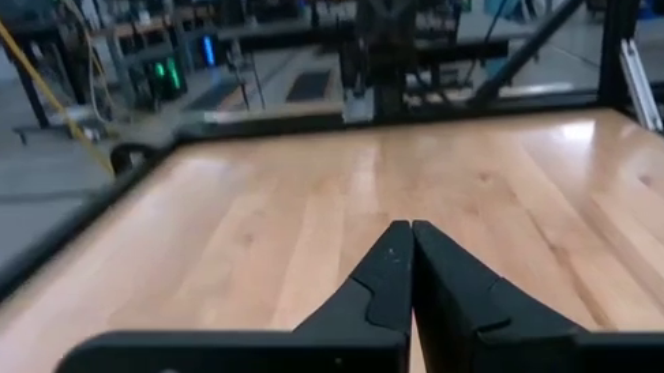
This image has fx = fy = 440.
| point column 184, row 279 camera distance | 0.43 metres. |
| true distance point column 442, row 95 to point column 475, row 287 | 0.75 metres. |
| measured distance point column 435, row 316 to point column 603, row 242 | 0.37 metres. |
| point column 435, row 316 depth value | 0.08 metres. |
| camera-to-point column 475, row 287 distance | 0.07 metres. |
| depth to point column 603, row 242 | 0.38 metres. |
| range to point column 442, row 95 | 0.78 metres. |
| point column 117, row 274 camera depth | 0.45 metres. |
